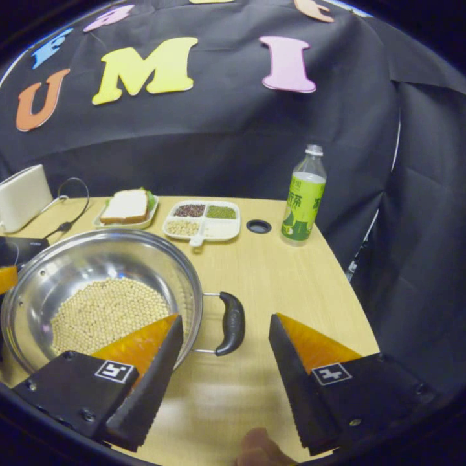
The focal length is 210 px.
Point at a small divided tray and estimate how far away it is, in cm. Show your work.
Location: (221, 228)
Opposite edges: (166, 218), (240, 223)
Span in the image = √((240 − 166)² + (223 − 218)²) = 74 px
True span ≈ 16.6 cm
Distance from the camera = focal length × true span ÷ span in the image = 210 × 16.6 ÷ 74 = 47.1 cm
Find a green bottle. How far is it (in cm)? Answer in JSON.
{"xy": [307, 186], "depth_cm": 32.8}
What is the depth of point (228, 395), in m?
0.168
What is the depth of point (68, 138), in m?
0.517
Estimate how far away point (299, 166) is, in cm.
33.3
